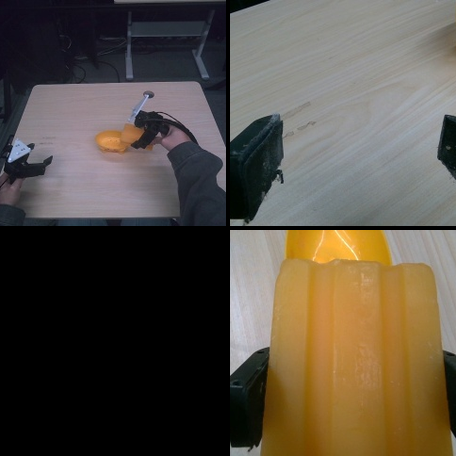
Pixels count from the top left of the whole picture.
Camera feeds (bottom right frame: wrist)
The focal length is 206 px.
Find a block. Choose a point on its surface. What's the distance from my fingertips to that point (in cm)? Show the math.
Where the fingertips would meet: pixel (347, 354), depth ≈ 11.2 cm
Block: pixel (353, 361), depth ≈ 7.5 cm
Forward = object depth - fingertip depth = 7.5 - 11.2 = -3.7 cm
Right of the fingertips ≈ -0.1 cm
Down from the fingertips ≈ 0.0 cm
Total distance = √(forward² + right² + down²) = √((-3.7)² + (-0.1)² + 0.0²) = 3.7 cm
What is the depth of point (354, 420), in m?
0.072
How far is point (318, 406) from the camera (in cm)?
7.4
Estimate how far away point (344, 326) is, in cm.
7.7
